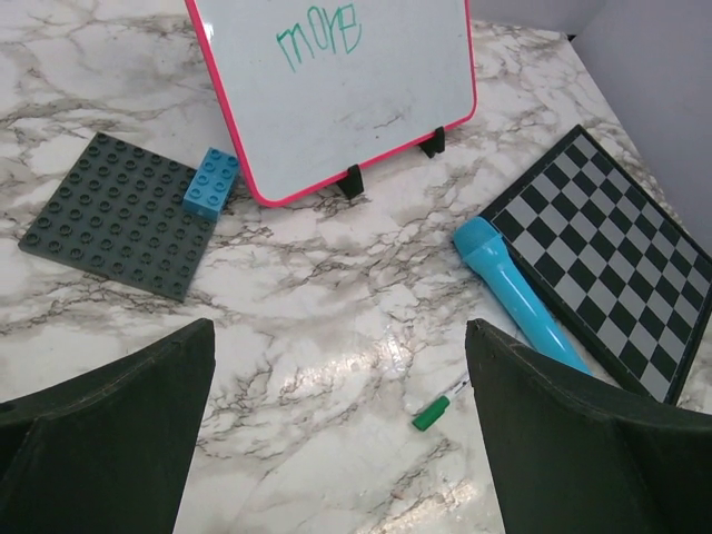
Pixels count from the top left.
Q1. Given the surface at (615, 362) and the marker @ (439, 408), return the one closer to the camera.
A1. The marker @ (439, 408).

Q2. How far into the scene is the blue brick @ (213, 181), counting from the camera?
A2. Around 39.3 cm.

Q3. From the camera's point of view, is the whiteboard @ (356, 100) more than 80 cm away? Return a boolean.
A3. False

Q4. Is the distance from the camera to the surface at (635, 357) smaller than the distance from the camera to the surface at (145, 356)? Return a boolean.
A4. False

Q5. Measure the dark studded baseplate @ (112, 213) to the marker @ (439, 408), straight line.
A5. Around 33.9 cm.

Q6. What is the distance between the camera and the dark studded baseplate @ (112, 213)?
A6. Around 37.0 cm.

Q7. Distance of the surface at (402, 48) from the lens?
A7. Around 46.8 cm.

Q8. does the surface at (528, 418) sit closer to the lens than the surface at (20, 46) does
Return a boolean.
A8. True

